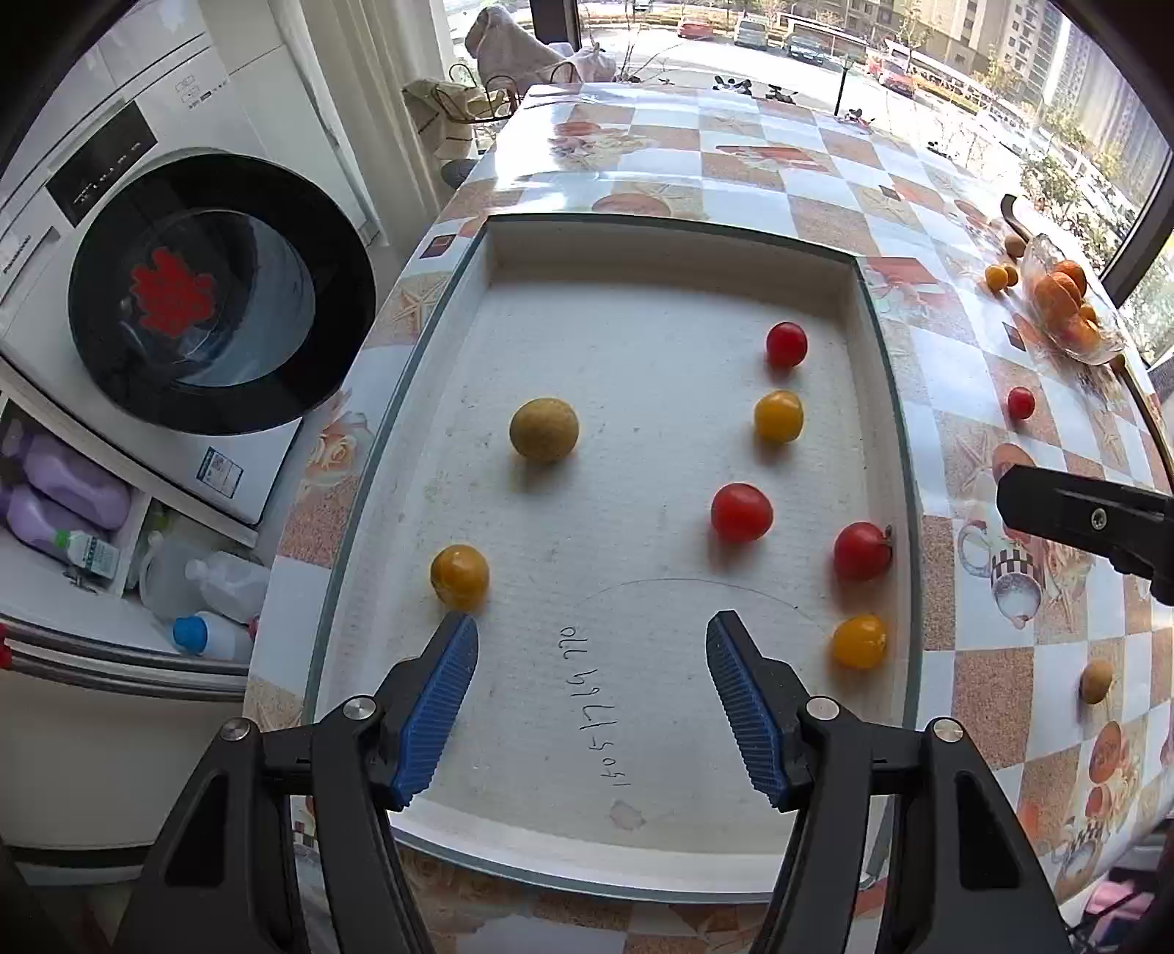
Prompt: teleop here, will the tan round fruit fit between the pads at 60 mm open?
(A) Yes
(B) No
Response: (A) Yes

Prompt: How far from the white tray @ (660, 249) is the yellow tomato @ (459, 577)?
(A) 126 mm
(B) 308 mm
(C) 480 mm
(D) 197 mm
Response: (D) 197 mm

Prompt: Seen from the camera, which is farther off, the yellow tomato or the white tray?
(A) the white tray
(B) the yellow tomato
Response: (A) the white tray

